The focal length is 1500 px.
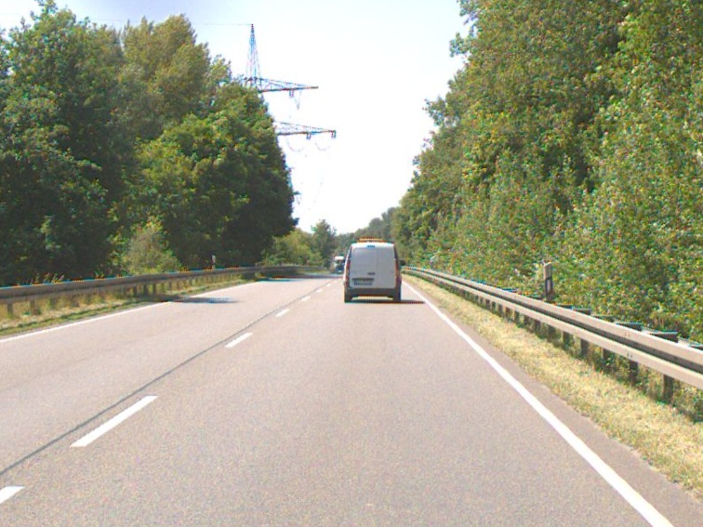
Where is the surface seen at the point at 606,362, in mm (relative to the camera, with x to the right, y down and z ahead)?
(3195, 1181, 18667)

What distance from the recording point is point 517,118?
5700 centimetres

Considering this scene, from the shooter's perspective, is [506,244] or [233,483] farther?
[506,244]

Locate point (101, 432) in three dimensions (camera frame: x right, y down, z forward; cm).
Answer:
(-207, 133, 1259)

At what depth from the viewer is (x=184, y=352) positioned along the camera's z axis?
2196cm

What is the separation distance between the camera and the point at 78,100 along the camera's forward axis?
46962mm

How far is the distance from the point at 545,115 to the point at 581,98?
663 cm

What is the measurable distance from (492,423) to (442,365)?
671 centimetres

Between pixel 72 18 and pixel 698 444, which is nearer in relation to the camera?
pixel 698 444

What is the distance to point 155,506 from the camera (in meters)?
9.00

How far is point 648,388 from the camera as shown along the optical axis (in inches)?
616

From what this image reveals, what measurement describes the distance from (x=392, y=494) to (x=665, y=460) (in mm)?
2376

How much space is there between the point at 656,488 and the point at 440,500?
154 centimetres

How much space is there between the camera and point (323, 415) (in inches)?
546

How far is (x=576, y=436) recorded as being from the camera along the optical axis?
12454 millimetres

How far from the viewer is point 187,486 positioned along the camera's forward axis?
974cm

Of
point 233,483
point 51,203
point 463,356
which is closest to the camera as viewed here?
point 233,483

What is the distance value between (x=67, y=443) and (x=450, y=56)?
3997cm

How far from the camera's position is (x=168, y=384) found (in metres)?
17.0

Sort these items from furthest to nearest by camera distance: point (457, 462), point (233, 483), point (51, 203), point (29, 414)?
point (51, 203), point (29, 414), point (457, 462), point (233, 483)

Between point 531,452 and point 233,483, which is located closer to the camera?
point 233,483

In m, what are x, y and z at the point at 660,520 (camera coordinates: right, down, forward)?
(1.77, 1.40, 8.53)

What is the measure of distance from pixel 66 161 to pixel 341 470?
35500 millimetres
